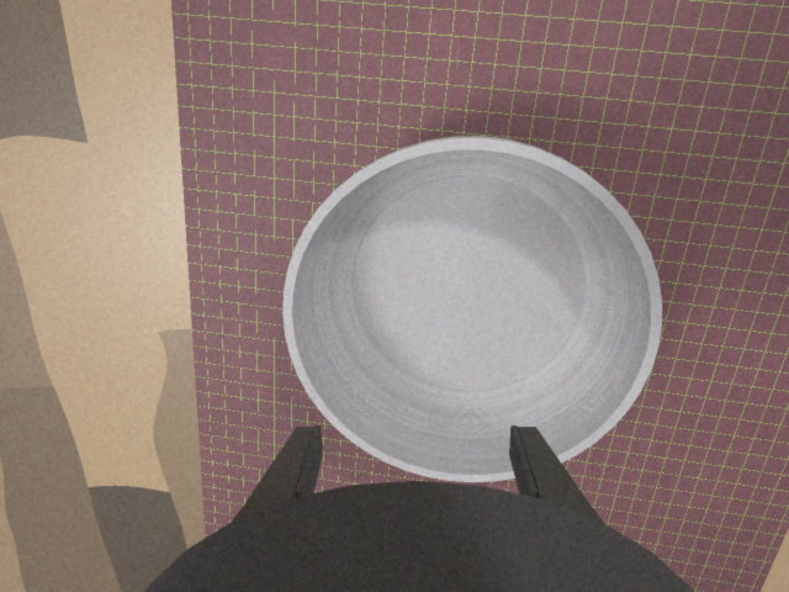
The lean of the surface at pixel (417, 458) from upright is 2 deg.
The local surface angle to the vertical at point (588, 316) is 44 deg.
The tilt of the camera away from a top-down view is 23 deg.
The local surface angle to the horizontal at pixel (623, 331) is 72 deg.
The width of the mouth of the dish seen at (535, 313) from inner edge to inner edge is 12.4 centimetres.
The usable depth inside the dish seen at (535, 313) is 3.9 centimetres.
